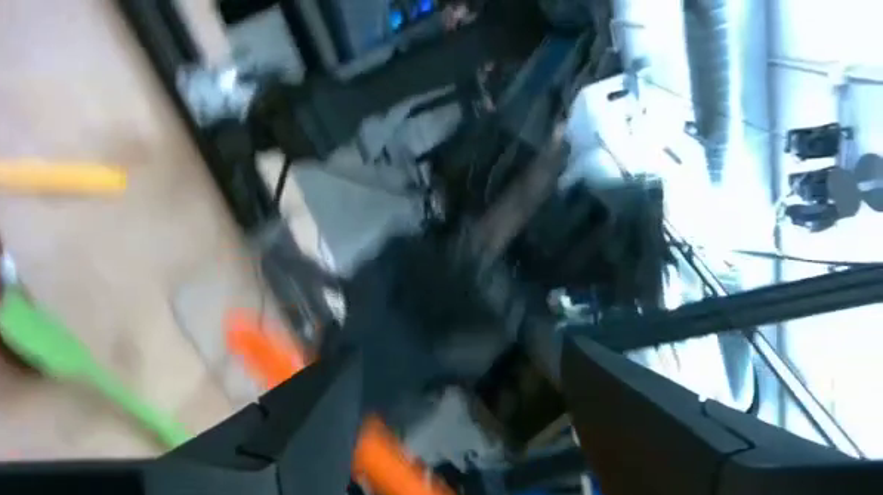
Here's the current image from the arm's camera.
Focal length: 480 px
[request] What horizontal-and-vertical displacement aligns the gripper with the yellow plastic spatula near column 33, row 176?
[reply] The move is 28.2 cm to the left and 0.3 cm up.
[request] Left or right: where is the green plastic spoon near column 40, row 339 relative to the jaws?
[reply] I'd say left.
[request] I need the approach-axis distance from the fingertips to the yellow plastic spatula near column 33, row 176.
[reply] Still 24.3 cm.
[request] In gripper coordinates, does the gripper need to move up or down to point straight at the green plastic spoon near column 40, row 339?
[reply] To aim directly at the green plastic spoon near column 40, row 339, the end effector must shift, in its own frame, down.
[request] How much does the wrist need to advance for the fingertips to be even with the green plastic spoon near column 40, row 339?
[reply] It's 17.1 cm.
